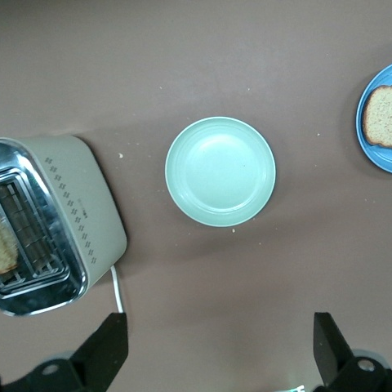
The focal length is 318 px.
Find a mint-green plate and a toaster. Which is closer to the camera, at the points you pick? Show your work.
Mint-green plate: at (220, 171), depth ≈ 58.4 cm
Toaster: at (85, 212), depth ≈ 48.7 cm
Compare the depths: 48.7 < 58.4
Answer: toaster
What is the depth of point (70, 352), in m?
0.681
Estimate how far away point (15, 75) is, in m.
0.555
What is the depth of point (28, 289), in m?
0.449
